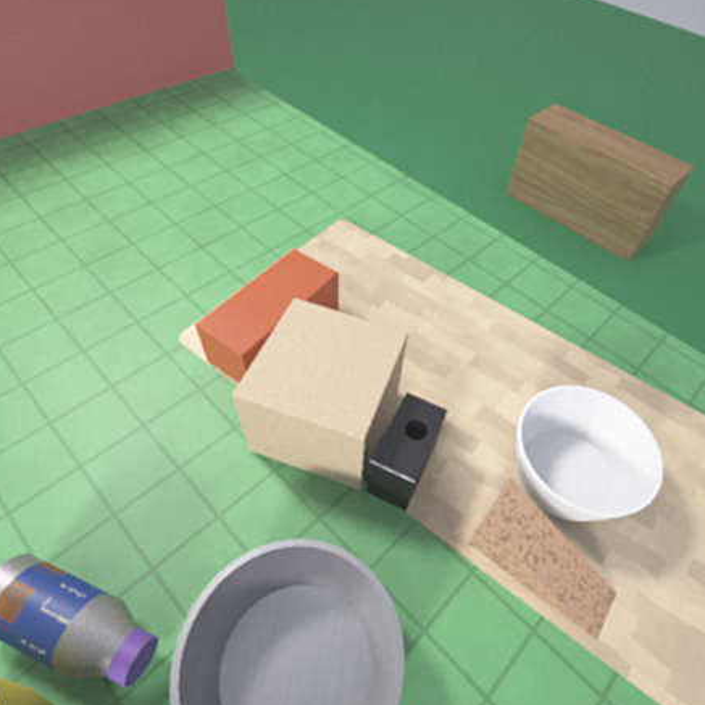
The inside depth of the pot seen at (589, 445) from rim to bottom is 5.1 centimeters.
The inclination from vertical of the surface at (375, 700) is 16°.
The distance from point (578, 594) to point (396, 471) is 16.3 centimeters.
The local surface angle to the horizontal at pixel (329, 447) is 90°.
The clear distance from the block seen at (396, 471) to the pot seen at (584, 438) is 5.9 centimeters.
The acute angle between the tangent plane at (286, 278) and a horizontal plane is 0°.
